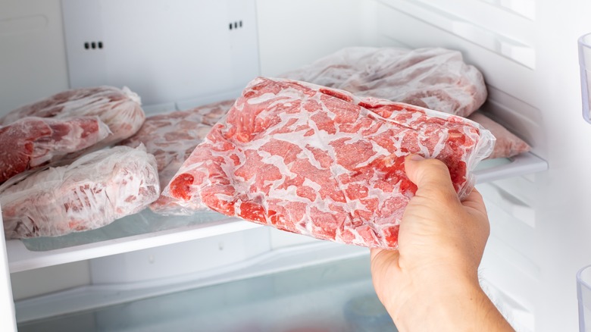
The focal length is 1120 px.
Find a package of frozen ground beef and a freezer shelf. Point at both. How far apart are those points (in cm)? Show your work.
Package of frozen ground beef: pixel (323, 161), depth ≈ 89.6 cm
Freezer shelf: pixel (184, 229), depth ≈ 90.9 cm
Gap in the image plane ≈ 12.5 cm
Depth gap = 90.9 - 89.6 = 1.3 cm
Distance = sqrt(gap in the image plane^2 + depth gap^2) = sqrt(12.5^2 + 1.3^2) = 12.6 cm
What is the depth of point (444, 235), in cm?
81.3
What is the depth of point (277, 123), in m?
0.935
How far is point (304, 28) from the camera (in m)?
1.234
